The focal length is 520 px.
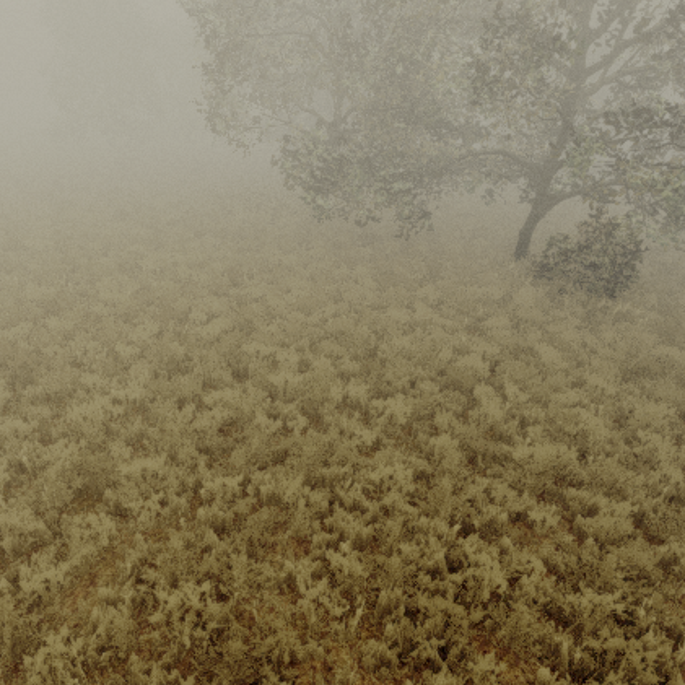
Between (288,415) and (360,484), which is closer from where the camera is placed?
(360,484)

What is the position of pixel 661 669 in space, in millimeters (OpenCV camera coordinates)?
(3018, 3152, 5437)

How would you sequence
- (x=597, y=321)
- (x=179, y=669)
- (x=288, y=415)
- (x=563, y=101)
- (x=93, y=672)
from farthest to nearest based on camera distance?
(x=563, y=101) → (x=597, y=321) → (x=288, y=415) → (x=179, y=669) → (x=93, y=672)

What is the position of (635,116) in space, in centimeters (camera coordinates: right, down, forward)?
(672, -527, 1318)

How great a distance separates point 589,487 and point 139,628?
21.4 feet

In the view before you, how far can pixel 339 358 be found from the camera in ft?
36.9

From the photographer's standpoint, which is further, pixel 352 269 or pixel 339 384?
pixel 352 269

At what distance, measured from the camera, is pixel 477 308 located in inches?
559

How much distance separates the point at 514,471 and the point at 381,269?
380 inches

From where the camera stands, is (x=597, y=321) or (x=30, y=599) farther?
(x=597, y=321)

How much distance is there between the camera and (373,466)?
7.50 m

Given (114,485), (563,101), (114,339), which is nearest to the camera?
(114,485)

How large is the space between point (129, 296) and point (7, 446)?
6.20 meters

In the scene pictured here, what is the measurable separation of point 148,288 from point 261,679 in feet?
35.9

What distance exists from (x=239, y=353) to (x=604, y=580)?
22.3 feet

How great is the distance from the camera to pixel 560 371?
11164 millimetres

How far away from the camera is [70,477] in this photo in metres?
6.37

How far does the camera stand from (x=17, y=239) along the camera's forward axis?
15474 mm

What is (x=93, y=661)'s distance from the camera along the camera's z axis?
4553 mm

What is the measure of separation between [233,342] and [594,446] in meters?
6.38

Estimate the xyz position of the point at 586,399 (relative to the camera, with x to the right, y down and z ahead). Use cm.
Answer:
(440, 106, 1024)
